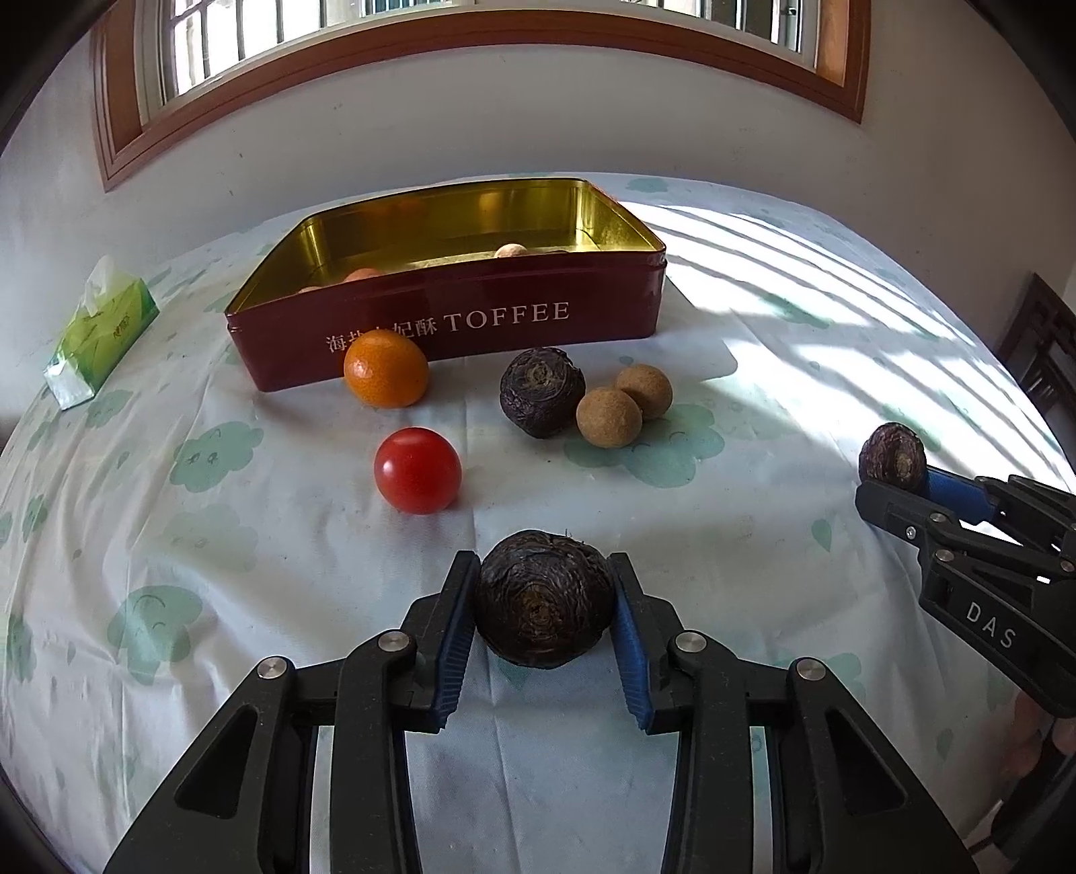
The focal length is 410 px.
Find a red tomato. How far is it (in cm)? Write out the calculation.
Position in the image: (416, 465)
Edge pixels: (417, 427), (417, 513)
Apparent size = 513 - 427 = 86 px
True size: about 2.9 cm
Depth = focal length * true size / apparent size = 410 * 2.9 / 86 = 13.8 cm
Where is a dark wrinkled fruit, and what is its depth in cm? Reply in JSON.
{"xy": [543, 599], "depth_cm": 9.7}
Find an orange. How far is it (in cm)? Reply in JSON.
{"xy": [387, 371], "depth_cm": 15.9}
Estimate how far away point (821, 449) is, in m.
0.163
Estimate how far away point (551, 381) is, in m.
0.161
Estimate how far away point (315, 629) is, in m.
0.113
